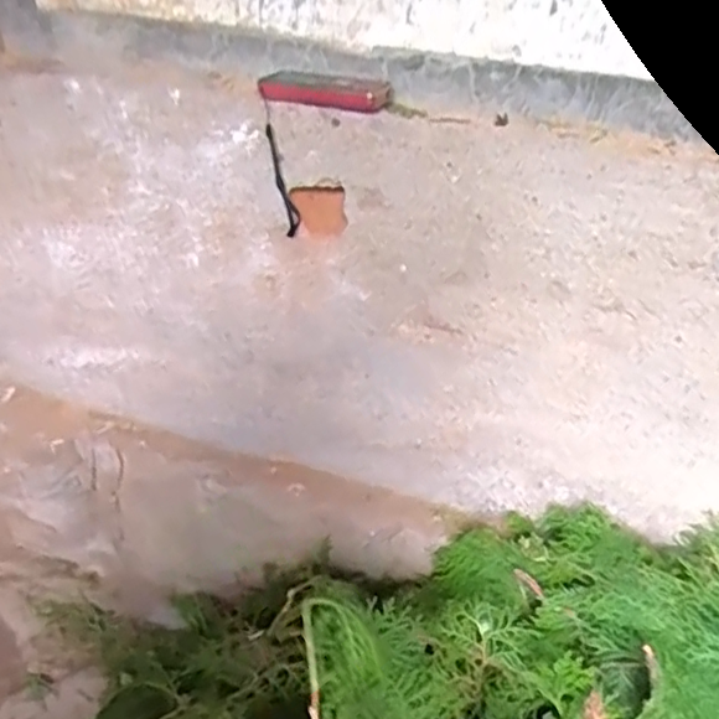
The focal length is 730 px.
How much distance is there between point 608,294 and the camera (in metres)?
0.680

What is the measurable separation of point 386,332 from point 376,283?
0.055 metres

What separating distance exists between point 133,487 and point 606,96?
0.716 m

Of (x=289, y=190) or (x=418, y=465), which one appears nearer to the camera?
(x=289, y=190)

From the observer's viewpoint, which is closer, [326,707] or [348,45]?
[326,707]

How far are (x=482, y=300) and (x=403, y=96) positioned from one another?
0.699ft

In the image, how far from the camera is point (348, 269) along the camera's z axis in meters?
0.754

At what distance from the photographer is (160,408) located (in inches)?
36.30

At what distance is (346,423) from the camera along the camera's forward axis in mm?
834

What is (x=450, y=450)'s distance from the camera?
803 mm

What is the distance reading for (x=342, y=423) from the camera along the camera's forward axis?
836 mm

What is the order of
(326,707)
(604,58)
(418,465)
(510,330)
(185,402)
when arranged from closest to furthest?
1. (326,707)
2. (604,58)
3. (510,330)
4. (418,465)
5. (185,402)

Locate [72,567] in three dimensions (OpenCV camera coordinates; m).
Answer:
(-0.396, 0.286, 1.007)

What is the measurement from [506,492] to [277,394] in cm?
28.5

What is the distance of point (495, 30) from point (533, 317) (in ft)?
0.877

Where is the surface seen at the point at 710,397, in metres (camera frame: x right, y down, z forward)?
(0.331, 0.036, 0.689)

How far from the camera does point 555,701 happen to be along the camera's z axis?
2.022 feet

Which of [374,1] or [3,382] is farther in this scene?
[3,382]

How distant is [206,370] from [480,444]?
33.9 centimetres

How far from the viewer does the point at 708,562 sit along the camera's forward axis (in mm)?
728

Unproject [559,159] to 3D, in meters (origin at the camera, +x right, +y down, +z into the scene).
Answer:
(0.176, -0.176, 0.644)

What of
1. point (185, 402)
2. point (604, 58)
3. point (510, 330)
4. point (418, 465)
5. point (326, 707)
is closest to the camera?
point (326, 707)

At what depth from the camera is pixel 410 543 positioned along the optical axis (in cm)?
82.6
